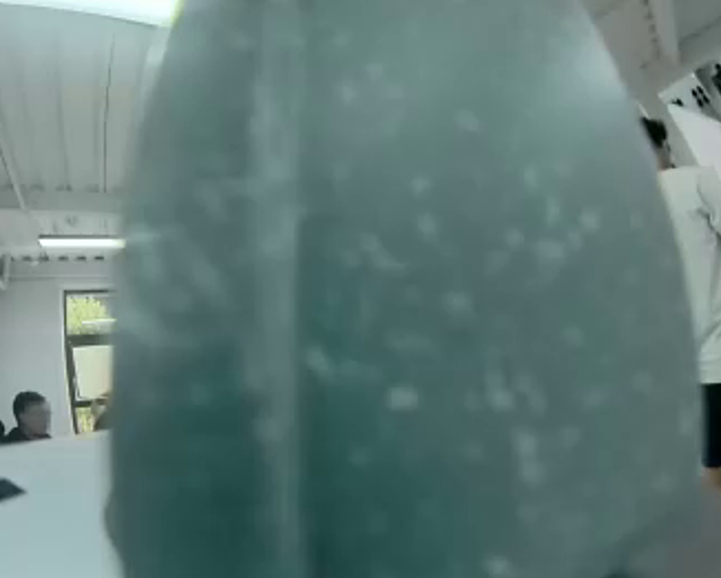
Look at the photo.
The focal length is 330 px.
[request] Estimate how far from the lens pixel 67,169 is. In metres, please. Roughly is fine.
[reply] About 2.0 metres.
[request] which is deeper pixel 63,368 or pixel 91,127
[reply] Pixel 63,368.
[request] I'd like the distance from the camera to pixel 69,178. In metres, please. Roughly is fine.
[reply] About 2.1 metres.
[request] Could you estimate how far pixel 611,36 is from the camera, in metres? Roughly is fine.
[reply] About 2.0 metres.
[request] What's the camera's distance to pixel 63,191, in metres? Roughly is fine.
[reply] About 2.1 metres.
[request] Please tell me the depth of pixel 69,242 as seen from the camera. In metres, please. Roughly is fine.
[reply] About 2.4 metres.
